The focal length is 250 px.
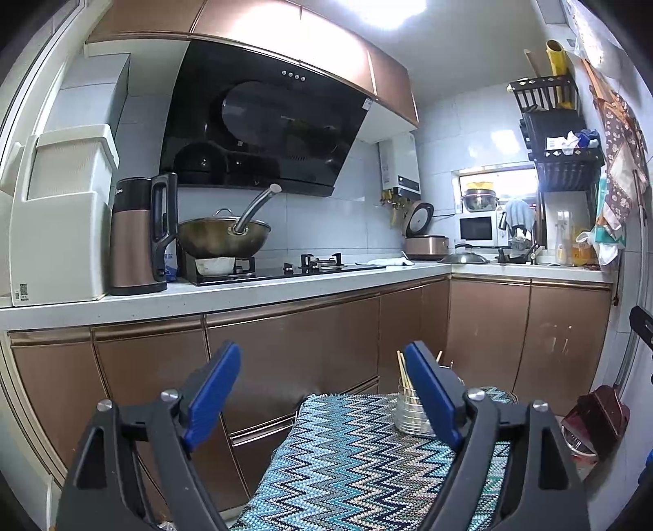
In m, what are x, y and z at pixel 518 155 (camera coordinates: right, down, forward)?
(1.371, -0.838, 1.197)

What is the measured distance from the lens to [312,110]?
89.3 centimetres

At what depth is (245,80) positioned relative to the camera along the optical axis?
68.5cm

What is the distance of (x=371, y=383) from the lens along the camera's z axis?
2.769 ft

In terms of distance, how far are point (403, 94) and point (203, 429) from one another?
1705 millimetres

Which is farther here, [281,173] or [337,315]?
[281,173]

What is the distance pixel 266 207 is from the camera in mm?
1172

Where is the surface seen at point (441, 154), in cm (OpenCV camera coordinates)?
(94.7, -96.1, 166.8)

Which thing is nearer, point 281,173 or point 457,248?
point 281,173

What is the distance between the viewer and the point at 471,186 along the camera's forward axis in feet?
4.89

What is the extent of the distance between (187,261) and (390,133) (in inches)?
56.19

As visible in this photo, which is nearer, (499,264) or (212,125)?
(212,125)

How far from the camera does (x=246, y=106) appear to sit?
723 mm

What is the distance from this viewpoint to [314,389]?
683 millimetres

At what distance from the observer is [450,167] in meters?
1.63

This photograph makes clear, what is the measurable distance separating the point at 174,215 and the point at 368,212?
1341 mm

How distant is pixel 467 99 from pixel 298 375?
2.19m

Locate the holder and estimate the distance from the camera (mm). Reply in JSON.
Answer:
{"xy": [410, 415], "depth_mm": 462}
